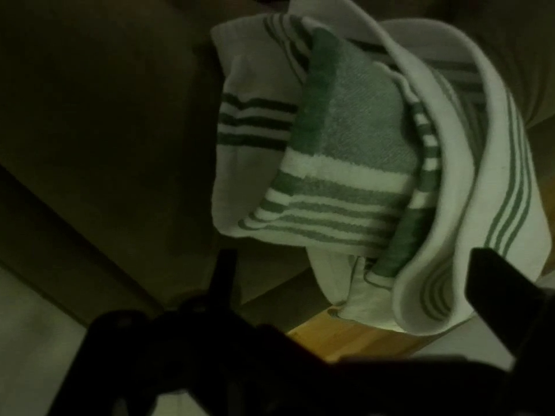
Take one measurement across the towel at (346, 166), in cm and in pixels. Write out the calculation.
Physical size ≈ 18.4 cm
Opposite edges: (216, 167), (532, 166)
Size in the image = sqrt((532 - 216)^2 + (167 - 166)^2) = 316 px
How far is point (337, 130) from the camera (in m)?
0.187
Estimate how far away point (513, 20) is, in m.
0.253
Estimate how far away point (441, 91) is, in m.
0.221
